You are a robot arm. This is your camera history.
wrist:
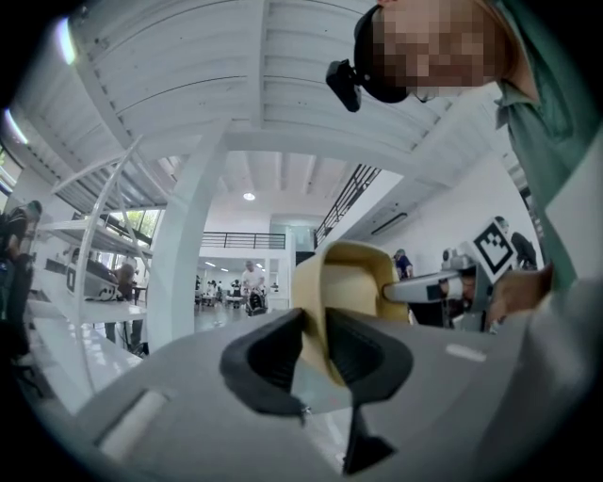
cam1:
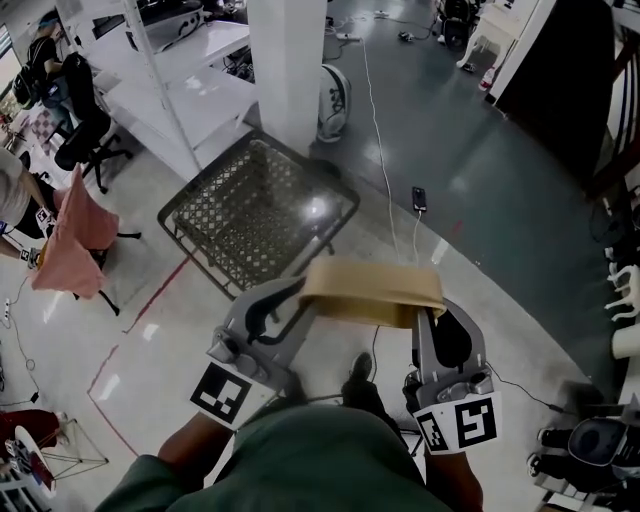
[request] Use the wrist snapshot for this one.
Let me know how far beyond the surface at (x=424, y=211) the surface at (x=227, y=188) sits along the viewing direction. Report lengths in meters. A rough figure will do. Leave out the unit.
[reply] 3.3
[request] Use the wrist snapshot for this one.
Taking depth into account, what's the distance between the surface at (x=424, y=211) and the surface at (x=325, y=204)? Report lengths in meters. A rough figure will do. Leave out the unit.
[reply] 5.0
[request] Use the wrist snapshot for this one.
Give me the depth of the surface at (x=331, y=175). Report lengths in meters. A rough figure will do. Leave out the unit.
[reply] 5.9
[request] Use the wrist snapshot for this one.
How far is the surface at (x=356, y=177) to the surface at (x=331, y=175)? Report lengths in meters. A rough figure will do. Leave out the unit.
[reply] 2.8
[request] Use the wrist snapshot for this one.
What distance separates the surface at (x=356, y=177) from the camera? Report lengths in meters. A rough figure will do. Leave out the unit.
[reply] 3.4
